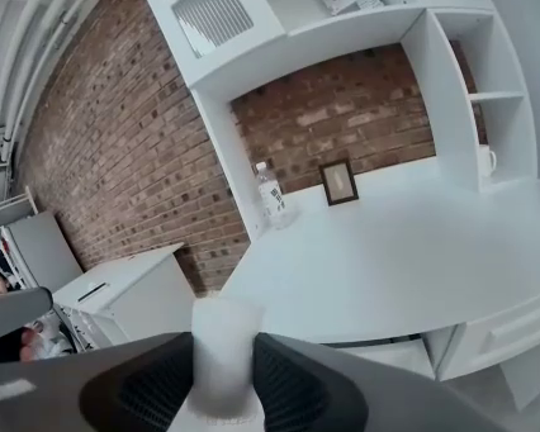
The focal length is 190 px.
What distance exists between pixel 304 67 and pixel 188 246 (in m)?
1.04

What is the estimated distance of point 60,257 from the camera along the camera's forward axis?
3.758 ft

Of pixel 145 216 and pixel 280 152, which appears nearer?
pixel 280 152

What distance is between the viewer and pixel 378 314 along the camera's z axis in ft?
0.75

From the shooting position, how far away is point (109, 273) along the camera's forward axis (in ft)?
2.85

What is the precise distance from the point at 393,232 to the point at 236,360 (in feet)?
1.45

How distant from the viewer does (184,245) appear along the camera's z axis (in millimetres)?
1032

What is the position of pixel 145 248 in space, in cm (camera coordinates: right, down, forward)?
(-85.0, 21.6, 111.2)

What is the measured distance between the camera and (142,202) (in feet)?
3.26

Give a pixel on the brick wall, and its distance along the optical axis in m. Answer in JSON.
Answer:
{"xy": [133, 133], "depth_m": 0.861}

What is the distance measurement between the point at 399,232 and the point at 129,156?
1.26m

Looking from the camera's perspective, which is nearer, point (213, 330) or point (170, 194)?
point (213, 330)

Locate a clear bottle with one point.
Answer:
[269,191]

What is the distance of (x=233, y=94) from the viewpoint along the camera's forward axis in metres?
0.65

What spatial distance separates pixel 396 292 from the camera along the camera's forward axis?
25.6cm

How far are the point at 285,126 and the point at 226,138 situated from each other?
0.936 ft

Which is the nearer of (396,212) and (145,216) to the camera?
(396,212)

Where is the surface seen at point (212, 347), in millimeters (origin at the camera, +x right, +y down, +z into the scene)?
(-27, 67, 80)

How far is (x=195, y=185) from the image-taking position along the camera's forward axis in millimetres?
902

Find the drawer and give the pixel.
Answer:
[520, 327]
